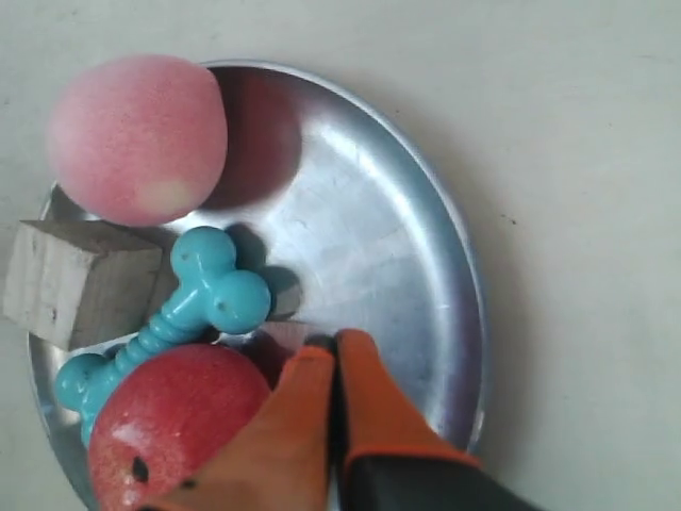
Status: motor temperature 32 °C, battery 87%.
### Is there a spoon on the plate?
No, there isn't.

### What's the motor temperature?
The motor temperature is 32 °C.

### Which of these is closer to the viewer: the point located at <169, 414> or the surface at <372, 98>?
point located at <169, 414>

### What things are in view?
I see a toy peach, a wooden block, a teal bone-shaped toy and a red apple on a metal plate, with orange gripper fingers in front.

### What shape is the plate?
The plate is round.

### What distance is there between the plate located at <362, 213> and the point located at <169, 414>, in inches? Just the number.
4.6

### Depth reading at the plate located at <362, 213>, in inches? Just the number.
9.5

